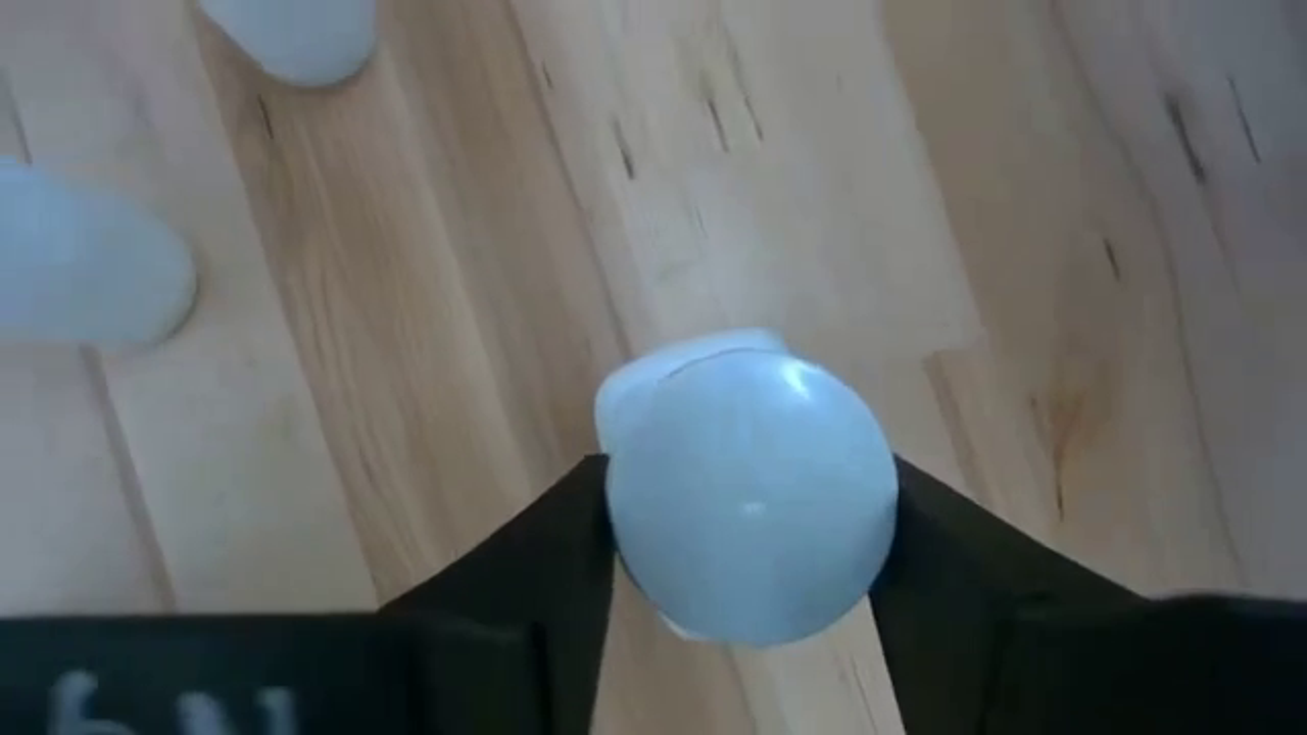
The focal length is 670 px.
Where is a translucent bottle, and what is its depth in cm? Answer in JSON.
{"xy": [97, 266], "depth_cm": 12.8}
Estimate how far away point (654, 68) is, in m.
0.176
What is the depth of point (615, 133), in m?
0.174
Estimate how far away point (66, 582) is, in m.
0.154
